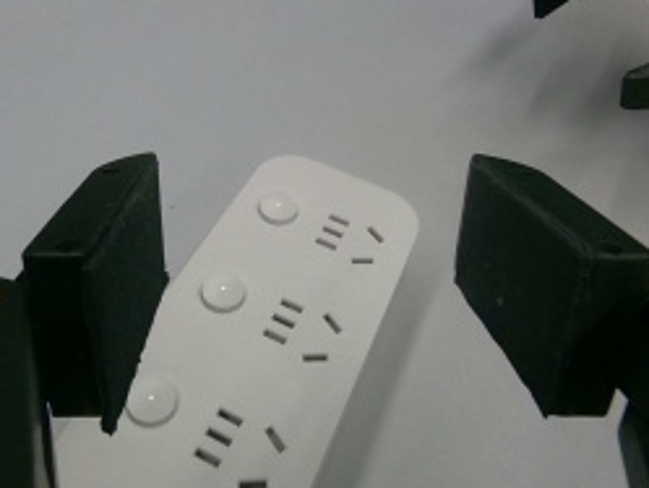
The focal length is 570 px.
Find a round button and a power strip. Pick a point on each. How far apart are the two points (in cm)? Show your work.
Round button: at (152, 397), depth ≈ 15.9 cm
Power strip: at (207, 463), depth ≈ 15.0 cm
Gap across the image ≈ 2.2 cm
Depth gap = 15.9 − 15.0 = 0.9 cm
Distance = √(gap across the image² + depth gap²) = √(2.2² + 0.9²) = 2.4 cm
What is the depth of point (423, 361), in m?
0.21
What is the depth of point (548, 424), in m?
0.20
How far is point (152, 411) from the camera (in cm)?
15.7
